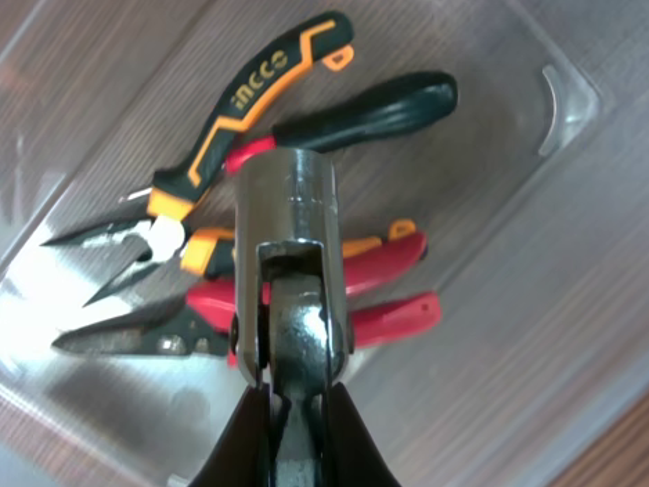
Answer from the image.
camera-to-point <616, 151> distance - 213 millimeters.
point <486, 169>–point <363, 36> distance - 81 millimeters.
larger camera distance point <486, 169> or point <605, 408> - Point <605, 408>.
